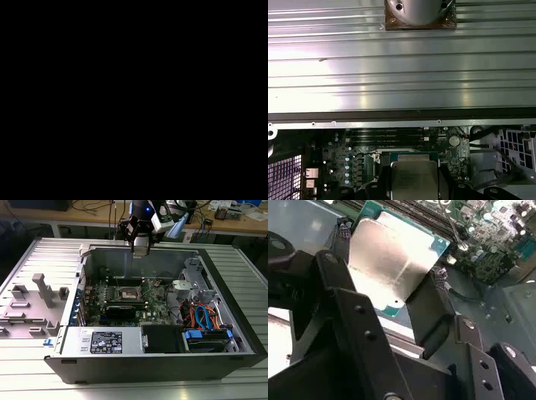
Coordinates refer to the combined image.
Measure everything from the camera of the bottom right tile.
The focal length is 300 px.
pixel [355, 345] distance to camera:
3 inches.
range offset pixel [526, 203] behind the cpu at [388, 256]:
6 inches.
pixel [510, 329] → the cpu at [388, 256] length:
7 inches.
